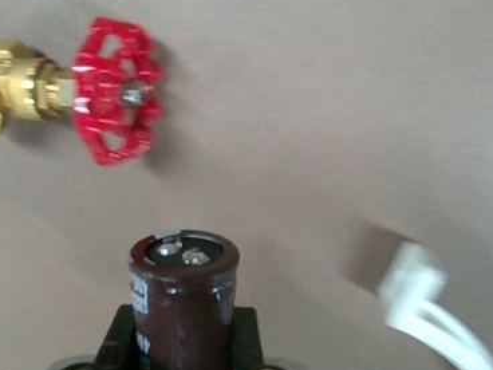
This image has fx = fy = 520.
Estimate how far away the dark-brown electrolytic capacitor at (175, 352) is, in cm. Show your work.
Real size ~ 2.4 cm
Endpoints: (139, 352), (231, 352)
Apparent size = 231 - 139 = 92 px
Depth = focal length * real size / apparent size = 520 * 2.4 / 92 = 13.6 cm
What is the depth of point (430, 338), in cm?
18.6
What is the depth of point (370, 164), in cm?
20.1
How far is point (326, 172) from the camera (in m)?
0.204
